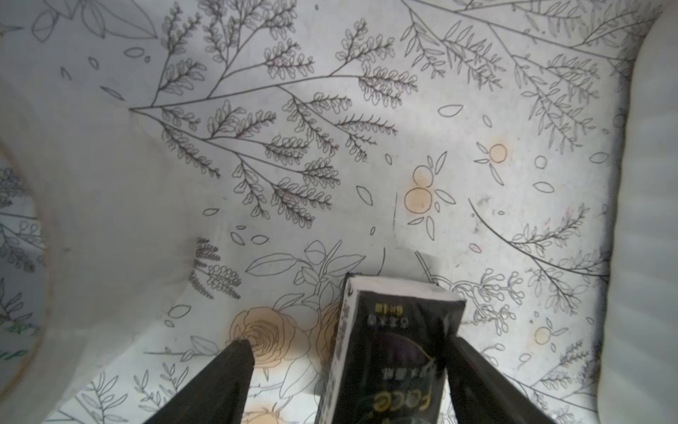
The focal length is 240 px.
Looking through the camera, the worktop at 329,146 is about 10.0 cm away.
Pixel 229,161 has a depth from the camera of 9.5 cm.
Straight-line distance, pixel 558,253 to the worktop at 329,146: 12.2 cm.
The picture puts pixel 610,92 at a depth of 11.3 cm.
